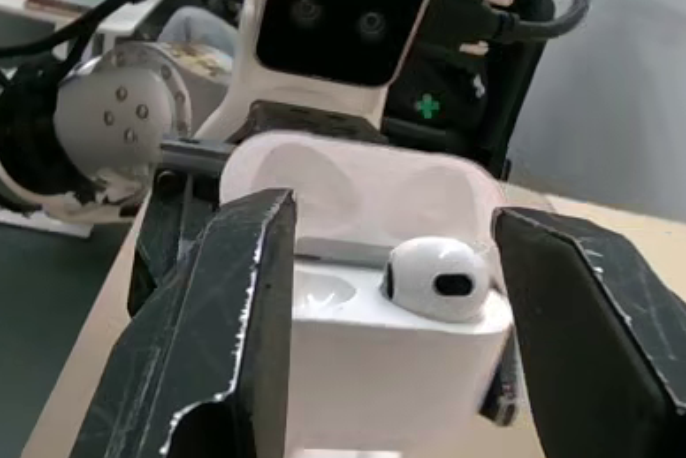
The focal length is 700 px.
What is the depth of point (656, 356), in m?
0.06
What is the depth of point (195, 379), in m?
0.06
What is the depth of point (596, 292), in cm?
7.0
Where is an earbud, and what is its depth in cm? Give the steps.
Pixel: (437, 276)
Endpoints: (387, 263), (489, 291)
Apparent size = sqrt((489 - 387)^2 + (291 - 263)^2) = 106 px
Real size: about 1.8 cm
Distance from the camera = focal length * real size / apparent size = 700 * 1.8 / 106 = 11.9 cm
